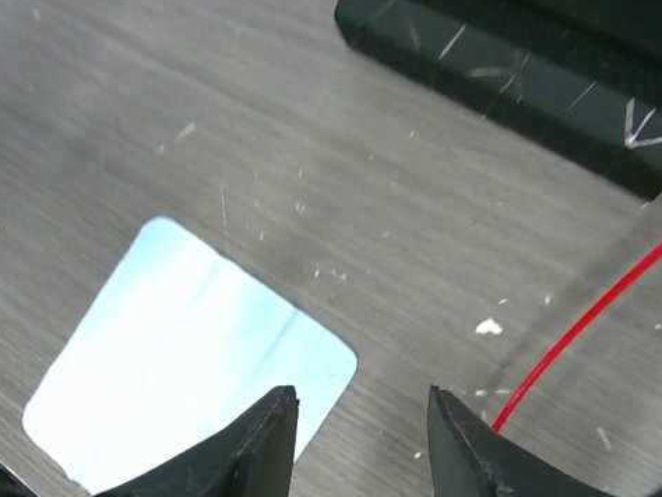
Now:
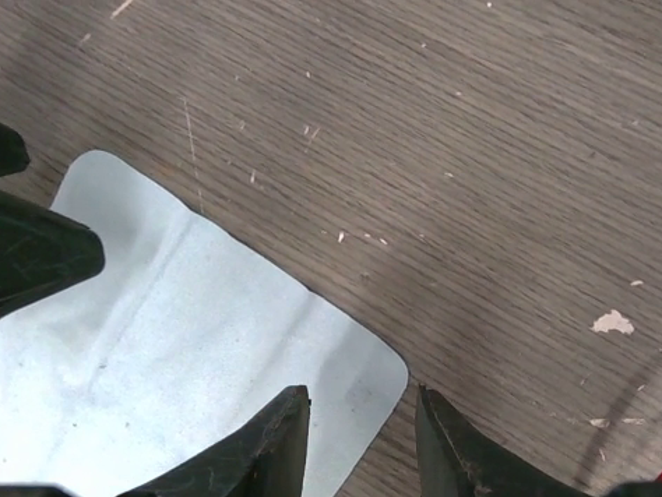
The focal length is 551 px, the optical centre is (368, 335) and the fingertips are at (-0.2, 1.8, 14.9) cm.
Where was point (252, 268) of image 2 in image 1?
[257, 292]
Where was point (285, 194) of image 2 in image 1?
[282, 246]
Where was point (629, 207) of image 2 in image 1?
[496, 254]
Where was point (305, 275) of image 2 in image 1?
[292, 297]
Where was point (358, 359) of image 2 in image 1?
[324, 353]
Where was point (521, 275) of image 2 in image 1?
[431, 297]
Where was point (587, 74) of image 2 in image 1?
[469, 175]
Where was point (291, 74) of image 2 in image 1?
[289, 172]
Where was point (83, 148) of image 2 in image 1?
[151, 216]
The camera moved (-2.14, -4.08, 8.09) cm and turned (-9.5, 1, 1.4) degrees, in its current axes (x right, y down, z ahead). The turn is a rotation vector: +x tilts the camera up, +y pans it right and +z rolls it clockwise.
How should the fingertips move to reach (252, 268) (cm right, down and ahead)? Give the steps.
In image 1: (257, 292)
Lens distortion: small
With the camera's turn undone = (257, 292) rotated by (9.5, -1, -1.4) degrees = (242, 201)
Disparity in y = 201 - 268 = -67 px
Pixels from centre = 201 - 335 = -134 px
Depth = (focal length * move down - pixels from centre * move ahead) / disparity = (551 * (-4.08) - (-134) * 8.09) / (-67) = (-2248.08 - (-1084.06)) / (-67) = -1164.02 / (-67) = 17.4 cm
Right of the camera = (x - centre x) * depth / focal length = (252 - 368) * 17.4 / 551 = -3.7 cm
Down from the camera = (y - centre y) * depth / focal length = (268 - 335) * 17.4 / 551 = -2.1 cm
Offset = (right, down, depth) - fingertips = (-3.7, -2.1, 17.4) - (-0.2, 1.8, 14.9) = (-3.5, -3.9, 2.5) cm
Between the fingers? no
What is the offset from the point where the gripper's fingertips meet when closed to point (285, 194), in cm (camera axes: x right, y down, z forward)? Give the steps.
In image 1: (282, 246)
Lens distortion: small
With the camera's turn undone = (282, 246) rotated by (9.5, -1, -1.4) degrees = (265, 151)
Disparity in y = 151 - 194 = -43 px
Pixels from centre = 151 - 335 = -184 px
Depth = (focal length * move down - pixels from centre * move ahead) / disparity = (551 * (-4.08) - (-184) * 8.09) / (-43) = (-2248.08 - (-1488.56)) / (-43) = -759.52 / (-43) = 17.7 cm
Right of the camera = (x - centre x) * depth / focal length = (285 - 368) * 17.7 / 551 = -2.7 cm
Down from the camera = (y - centre y) * depth / focal length = (194 - 335) * 17.7 / 551 = -4.5 cm
Offset = (right, down, depth) - fingertips = (-2.7, -4.5, 17.7) - (-0.2, 1.8, 14.9) = (-2.5, -6.3, 2.8) cm
Between the fingers? no
